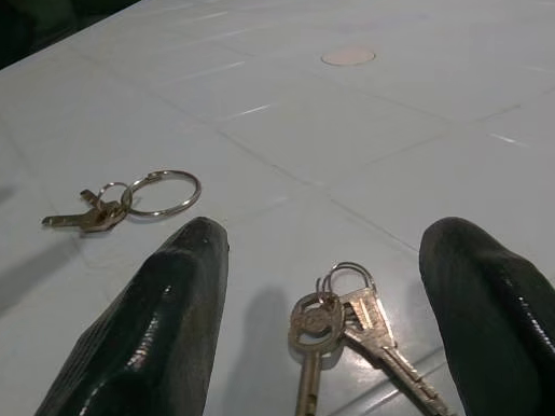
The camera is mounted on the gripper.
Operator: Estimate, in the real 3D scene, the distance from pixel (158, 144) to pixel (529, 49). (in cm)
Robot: 31.5 cm.
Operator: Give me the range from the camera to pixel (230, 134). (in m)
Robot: 0.287 m.
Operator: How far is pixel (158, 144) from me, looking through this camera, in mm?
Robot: 286 mm.
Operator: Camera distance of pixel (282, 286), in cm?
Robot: 16.8 cm.
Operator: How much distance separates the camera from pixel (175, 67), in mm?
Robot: 431 mm.
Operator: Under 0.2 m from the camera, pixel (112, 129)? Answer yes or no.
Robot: No.
